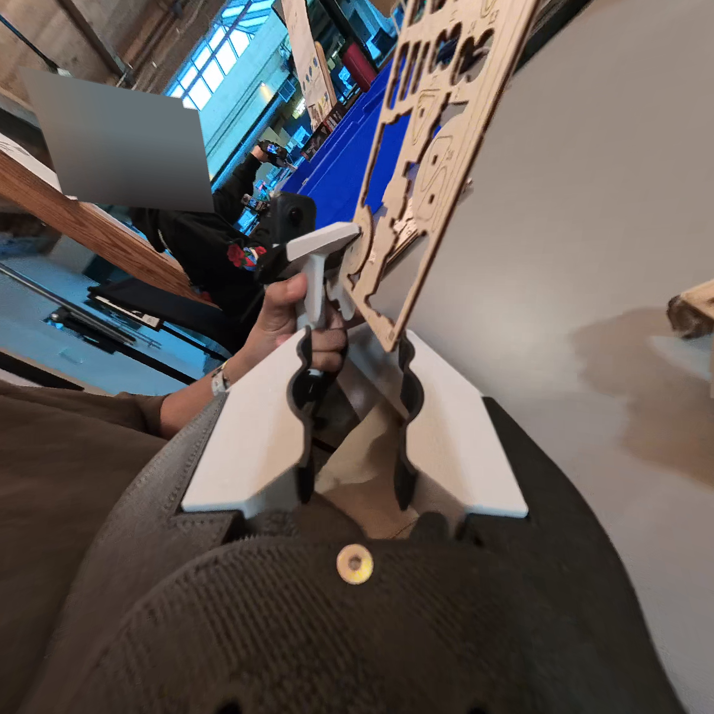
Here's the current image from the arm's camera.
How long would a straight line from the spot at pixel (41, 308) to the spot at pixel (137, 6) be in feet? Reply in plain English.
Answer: About 13.4 feet, straight-line.
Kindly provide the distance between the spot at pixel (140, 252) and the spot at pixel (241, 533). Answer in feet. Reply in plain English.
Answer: Close to 6.4 feet.
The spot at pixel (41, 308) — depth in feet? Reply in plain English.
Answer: About 12.4 feet from the camera.
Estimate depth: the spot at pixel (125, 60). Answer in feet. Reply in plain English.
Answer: 13.7 feet from the camera.
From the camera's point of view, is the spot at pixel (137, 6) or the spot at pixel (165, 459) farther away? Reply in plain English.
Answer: That's the spot at pixel (137, 6).
